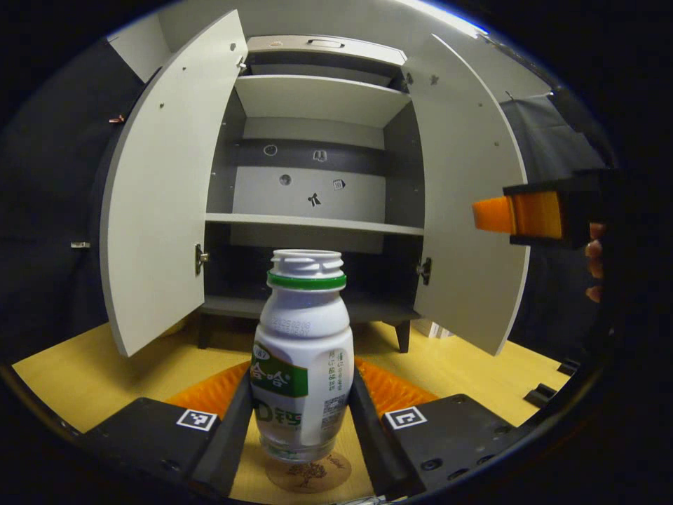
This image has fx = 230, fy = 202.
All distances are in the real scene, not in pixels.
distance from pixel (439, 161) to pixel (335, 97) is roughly 394 mm
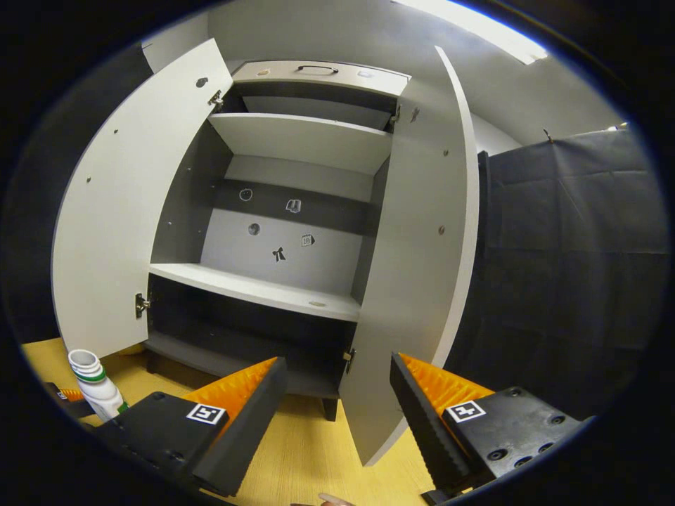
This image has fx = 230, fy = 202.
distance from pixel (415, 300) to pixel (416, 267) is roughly 42 mm
